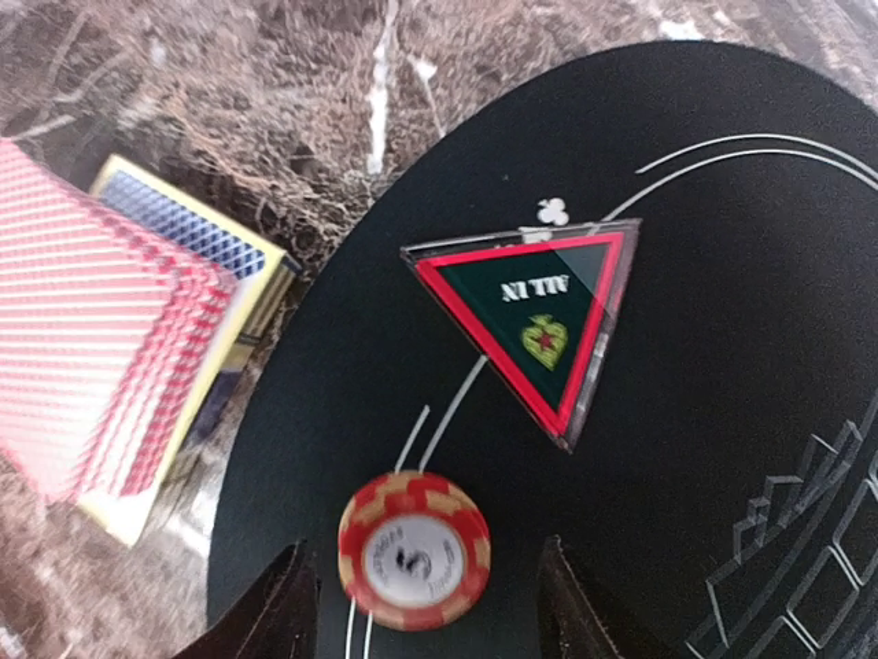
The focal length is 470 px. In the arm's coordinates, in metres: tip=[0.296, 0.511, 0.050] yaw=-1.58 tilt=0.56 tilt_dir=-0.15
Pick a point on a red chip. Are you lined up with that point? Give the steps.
Red chip: at (413, 551)
Spot straight below the gripper: (421, 540)
Gap right in the picture ≈ -0.003 m
Gap up in the picture ≈ -0.003 m
Picture right, in the arm's axes = (cos(yaw), sin(yaw)) = (cos(-1.58), sin(-1.58)) = (-0.009, -1.000)
Picture up, in the arm's axes = (-sin(yaw), cos(yaw)) = (1.000, -0.009)
Move = gap right × picture right + gap up × picture up = -0.003 × (-0.009, -1.000) + (-0.003) × (1.000, -0.009) = (-0.003, 0.003) m
New position = tip + move = (0.296, 0.511) + (-0.003, 0.003) = (0.293, 0.514) m
Length of the move = √((-0.003)² + 0.003²) = 0.004 m
Lined up (within 0.02 m)? 0.004 < 0.02, so yes
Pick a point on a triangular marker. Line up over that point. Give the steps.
Triangular marker: at (535, 323)
Spot straight below the gripper: (421, 540)
Gap right in the picture ≈ 0.031 m
Gap up in the picture ≈ 0.057 m
Picture right, in the arm's axes = (cos(yaw), sin(yaw)) = (cos(-1.58), sin(-1.58)) = (-0.009, -1.000)
Picture up, in the arm's axes = (-sin(yaw), cos(yaw)) = (1.000, -0.009)
Move = gap right × picture right + gap up × picture up = 0.031 × (-0.009, -1.000) + 0.057 × (1.000, -0.009) = (0.057, -0.032) m
New position = tip + move = (0.296, 0.511) + (0.057, -0.032) = (0.353, 0.479) m
Length of the move = √(0.057² + (-0.032)²) = 0.065 m
Lined up before the move (within 0.02 m)? 0.065 ≥ 0.02, so no
